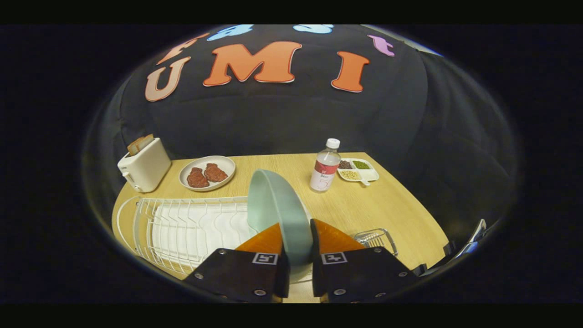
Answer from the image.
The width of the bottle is 0.058 m.
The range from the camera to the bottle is 0.351 m.
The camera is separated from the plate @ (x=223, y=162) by 0.514 m.
